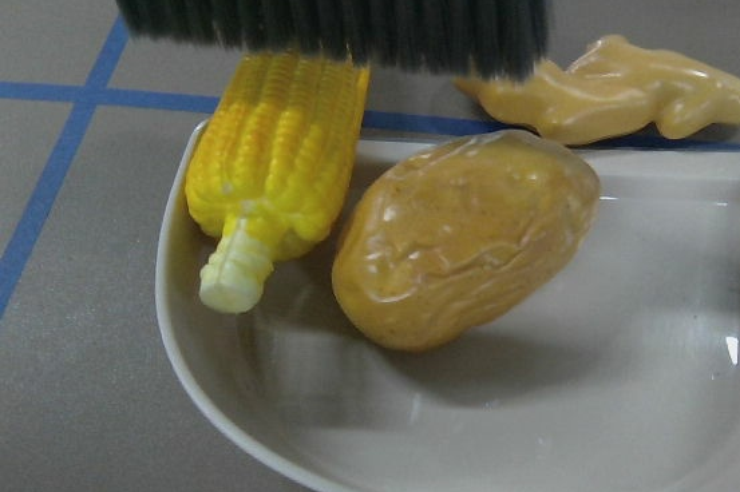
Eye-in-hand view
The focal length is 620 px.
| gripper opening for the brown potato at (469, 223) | 59 millimetres |
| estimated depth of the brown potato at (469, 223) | 191 millimetres |
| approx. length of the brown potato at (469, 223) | 92 millimetres |
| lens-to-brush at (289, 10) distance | 192 millimetres |
